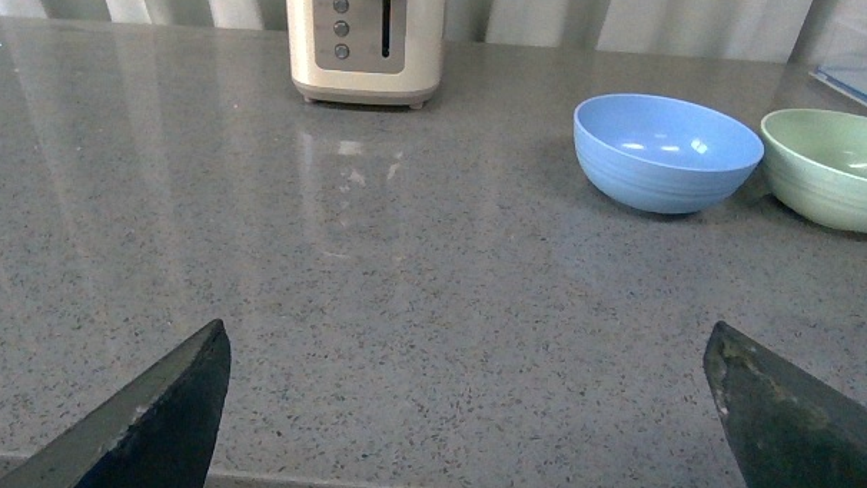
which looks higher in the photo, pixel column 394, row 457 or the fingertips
The fingertips.

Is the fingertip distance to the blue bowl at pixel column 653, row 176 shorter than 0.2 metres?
No.

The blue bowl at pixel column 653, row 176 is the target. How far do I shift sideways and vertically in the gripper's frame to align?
Right by 0.152 metres / down by 0.092 metres.

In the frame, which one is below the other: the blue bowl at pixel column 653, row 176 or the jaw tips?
The jaw tips.

